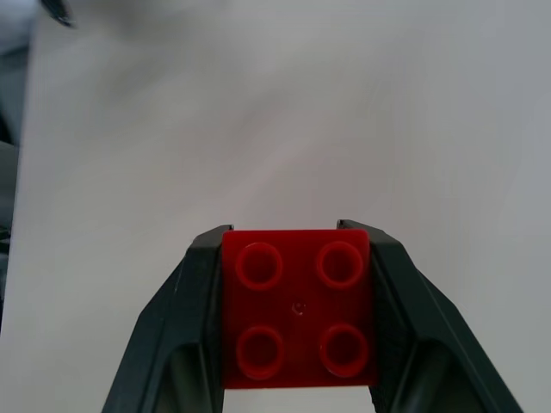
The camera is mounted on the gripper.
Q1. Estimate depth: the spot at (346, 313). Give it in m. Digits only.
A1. 0.070

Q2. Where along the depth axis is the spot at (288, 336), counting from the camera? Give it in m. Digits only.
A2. 0.069

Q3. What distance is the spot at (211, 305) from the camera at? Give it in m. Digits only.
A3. 0.062

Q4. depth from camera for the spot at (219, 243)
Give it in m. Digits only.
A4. 0.076

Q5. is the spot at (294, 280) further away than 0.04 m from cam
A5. Yes.

